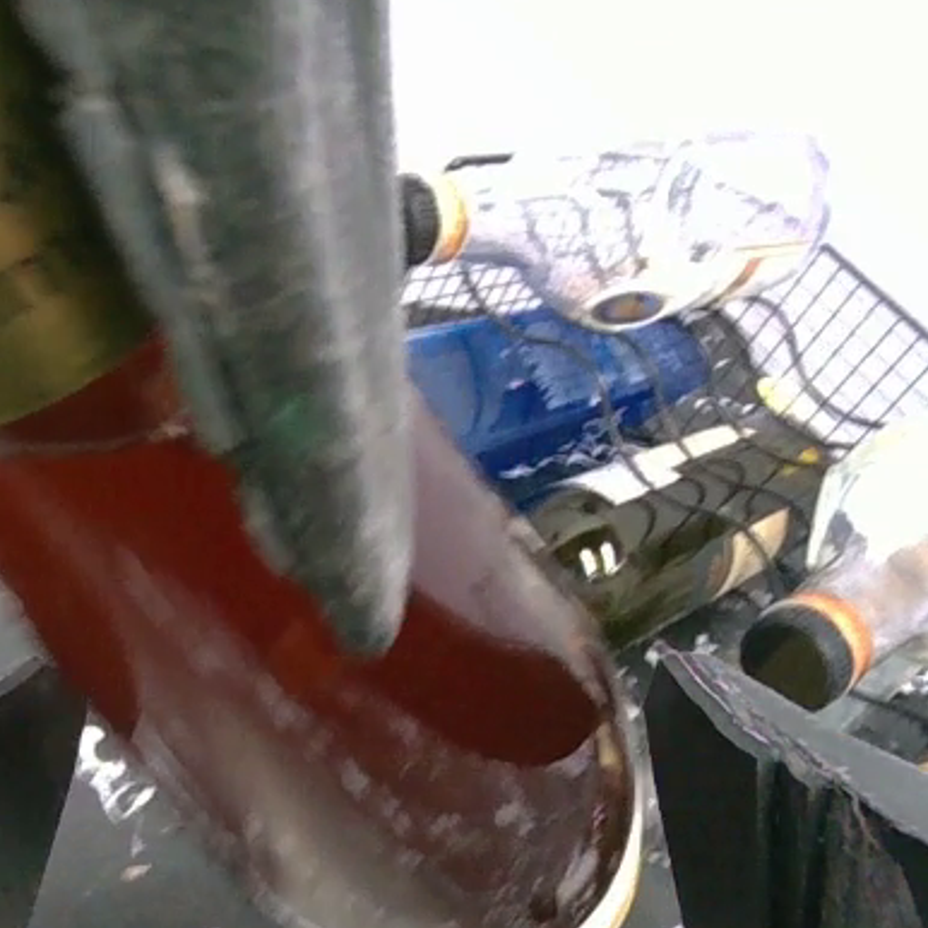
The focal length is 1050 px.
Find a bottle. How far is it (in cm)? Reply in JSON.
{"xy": [640, 229], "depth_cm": 39.6}
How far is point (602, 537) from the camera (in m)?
0.415
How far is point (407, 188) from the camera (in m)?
0.320
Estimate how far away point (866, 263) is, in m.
0.664
